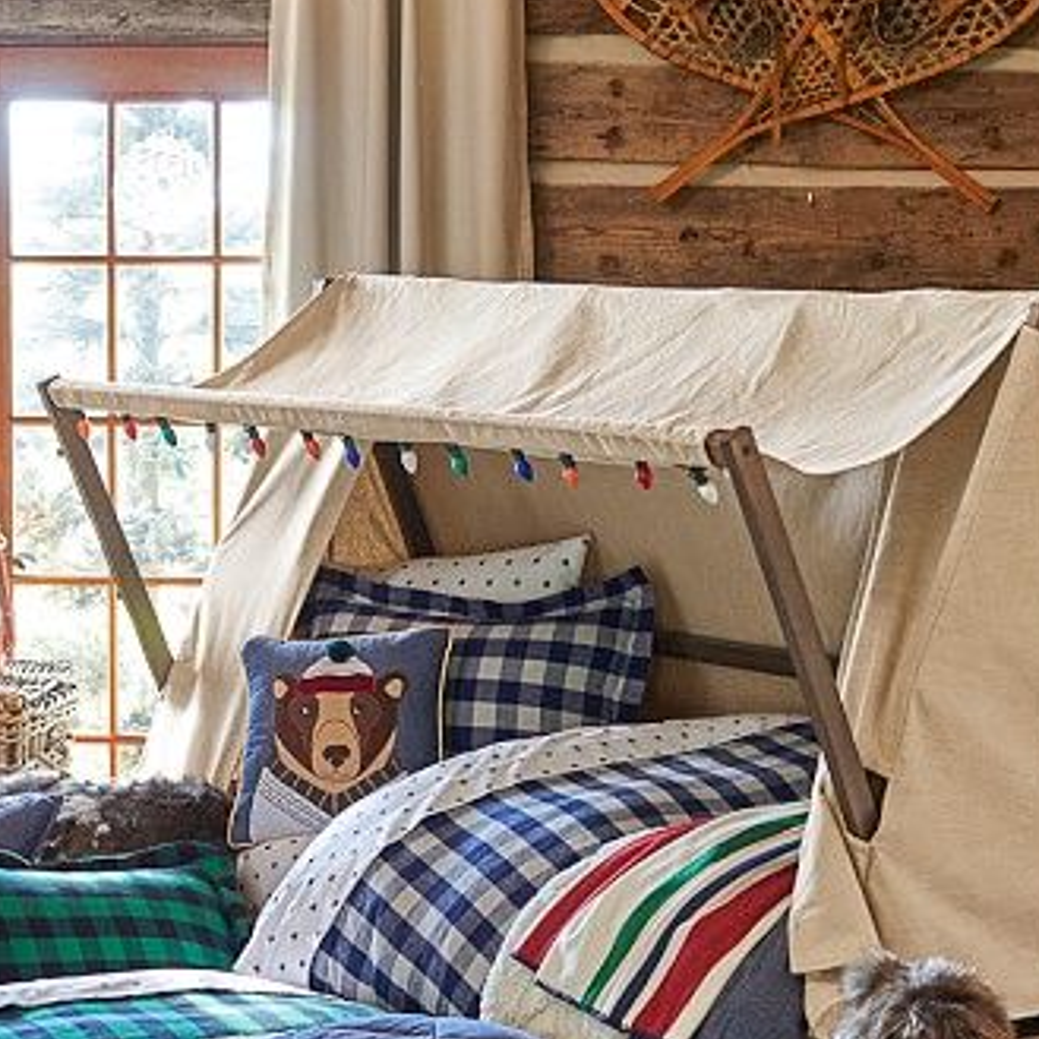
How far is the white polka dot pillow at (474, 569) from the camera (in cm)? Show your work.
Edge pixels: (377, 576), (590, 546)
Real size ≈ 32.9 cm
Apparent size = sqrt((590 - 377)^2 + (576 - 546)^2) = 215 px
Focal length ≈ 3090 px
Depth = focal length * real size / apparent size = 3090 * 32.9 / 215 = 472.8 cm
